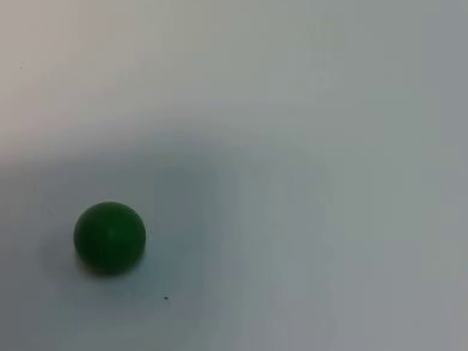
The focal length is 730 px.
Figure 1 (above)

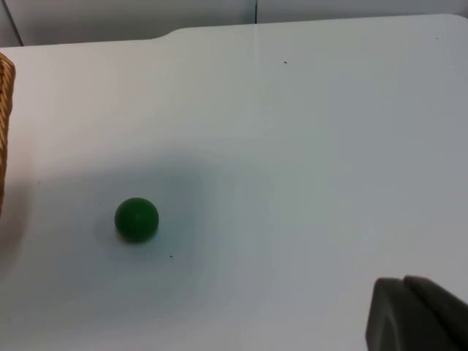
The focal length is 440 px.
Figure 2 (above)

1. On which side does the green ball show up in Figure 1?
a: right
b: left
b: left
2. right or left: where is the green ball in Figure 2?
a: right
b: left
b: left
